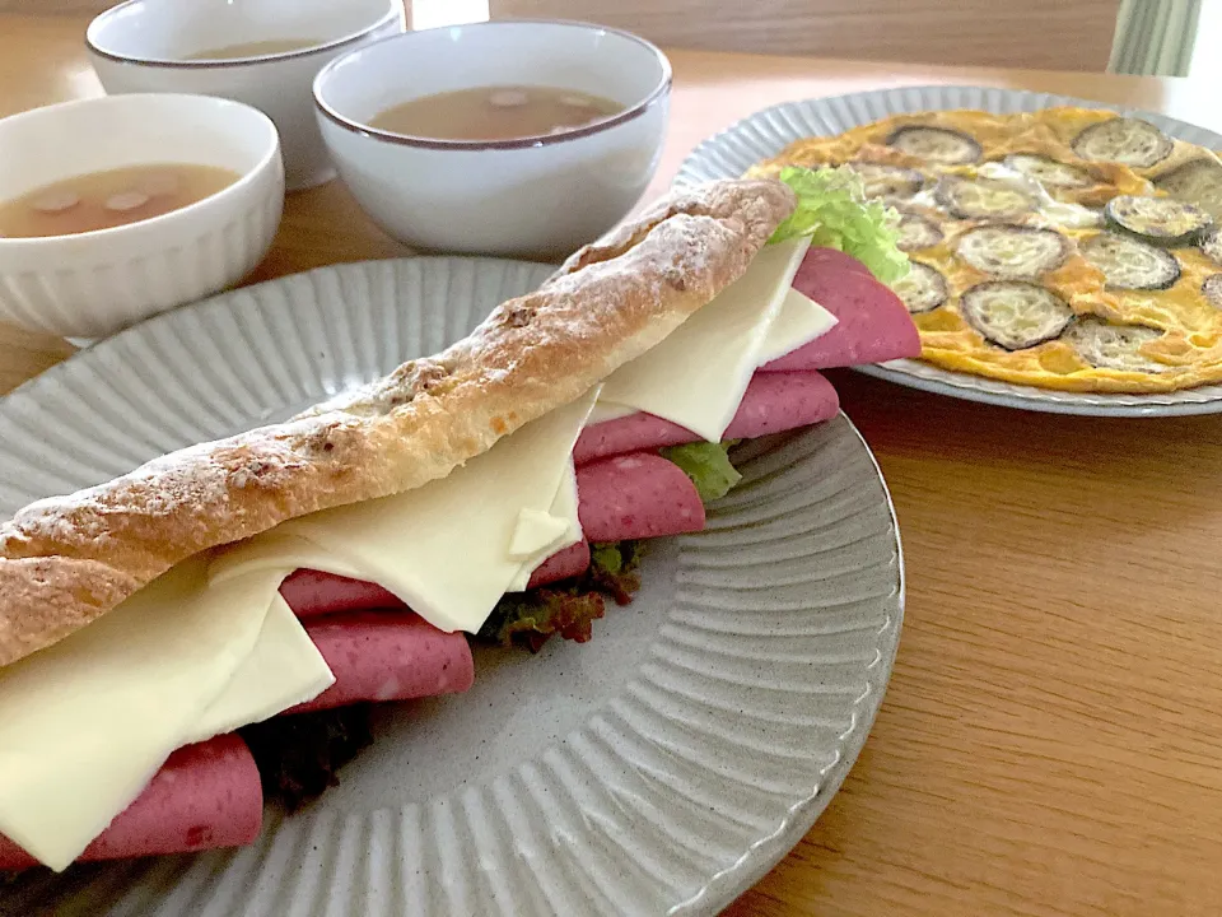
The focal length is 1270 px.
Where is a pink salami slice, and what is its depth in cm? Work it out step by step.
Position in the image: (372, 595)
Edge pixels: (285, 600), (588, 564)
Apparent size = sqrt((588 - 285)^2 + (600 - 564)^2) = 305 px
Actual size: about 7.8 cm
Depth = focal length * actual size / apparent size = 1270 * 7.8 / 305 = 32.5 cm
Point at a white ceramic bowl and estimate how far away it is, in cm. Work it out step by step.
Position in the image: (508, 171)
Edge pixels: (327, 140), (663, 130)
Apparent size = sqrt((663 - 327)^2 + (140 - 130)^2) = 336 px
Actual size: about 12.0 cm
Depth = focal length * actual size / apparent size = 1270 * 12.0 / 336 = 45.4 cm
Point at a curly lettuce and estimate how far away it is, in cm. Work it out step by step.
Position in the image: (843, 219)
Edge pixels: (780, 173), (908, 266)
Apparent size = sqrt((908 - 780)^2 + (266 - 173)^2) = 158 px
Actual size: about 5.4 cm
Depth = focal length * actual size / apparent size = 1270 * 5.4 / 158 = 43.4 cm
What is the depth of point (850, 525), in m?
0.356
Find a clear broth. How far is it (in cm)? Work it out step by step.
Position in the image: (497, 113)
Edge pixels: (369, 124), (621, 106)
Apparent size = sqrt((621 - 369)^2 + (124 - 106)^2) = 253 px
Actual size: about 9.8 cm
Depth = focal length * actual size / apparent size = 1270 * 9.8 / 253 = 49.2 cm
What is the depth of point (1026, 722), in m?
0.328
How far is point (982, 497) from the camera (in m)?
0.388
